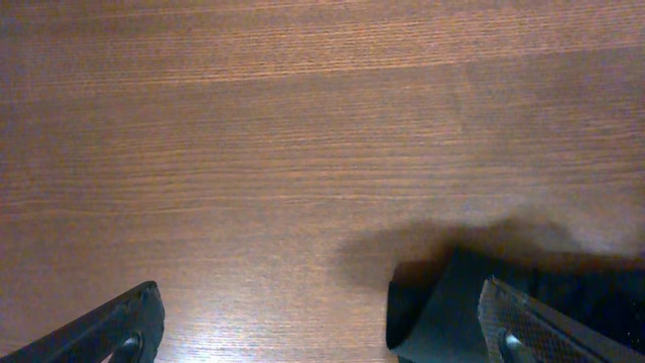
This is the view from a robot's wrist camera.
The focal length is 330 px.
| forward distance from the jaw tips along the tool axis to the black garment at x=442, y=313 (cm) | 9.2 |
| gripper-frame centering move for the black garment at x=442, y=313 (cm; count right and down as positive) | (8.3, 10.8) |
